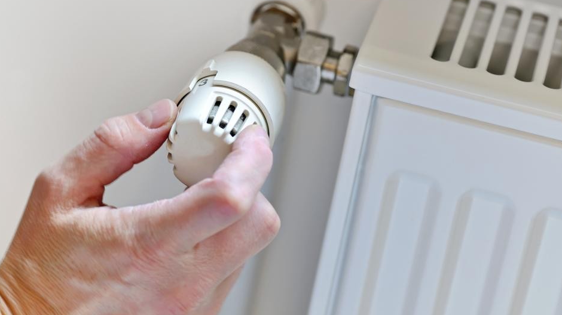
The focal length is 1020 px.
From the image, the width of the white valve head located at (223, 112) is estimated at four centimetres.
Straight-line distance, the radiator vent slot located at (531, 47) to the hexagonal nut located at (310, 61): eleven centimetres.
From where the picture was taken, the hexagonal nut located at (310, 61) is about fifty-four centimetres away.
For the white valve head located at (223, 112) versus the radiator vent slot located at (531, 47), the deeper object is the radiator vent slot.
